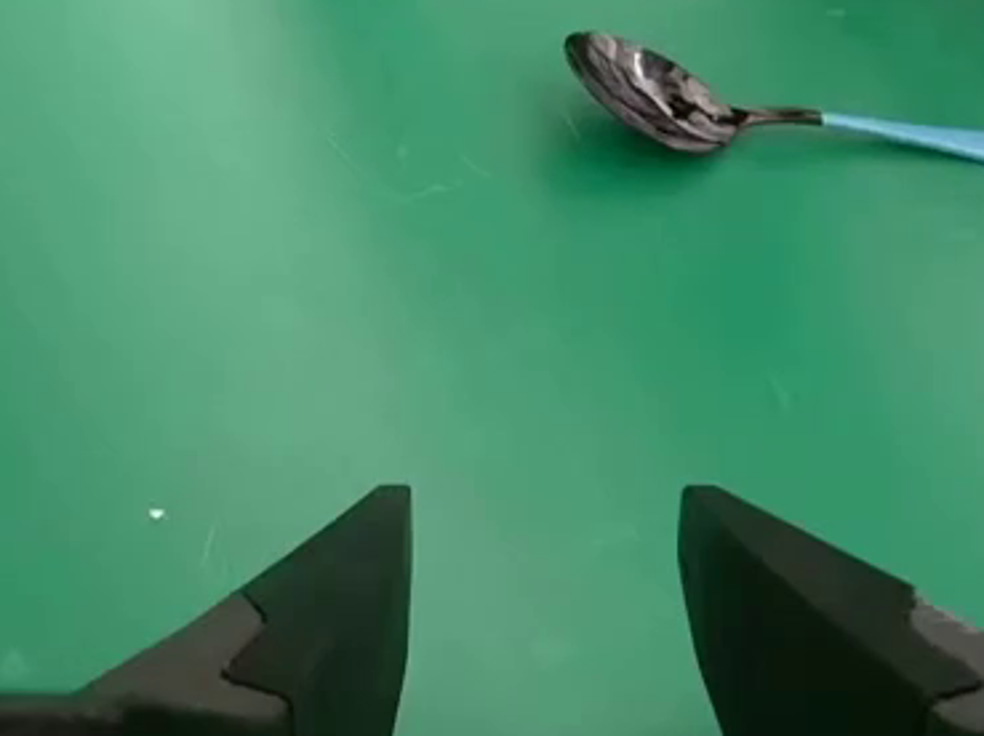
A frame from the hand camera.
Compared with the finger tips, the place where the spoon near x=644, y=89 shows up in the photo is higher.
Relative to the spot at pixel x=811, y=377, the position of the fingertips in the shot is lower.
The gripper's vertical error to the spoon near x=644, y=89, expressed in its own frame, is 0.04 m up.
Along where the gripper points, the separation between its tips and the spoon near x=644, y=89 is 0.17 m.
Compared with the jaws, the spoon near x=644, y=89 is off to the right.
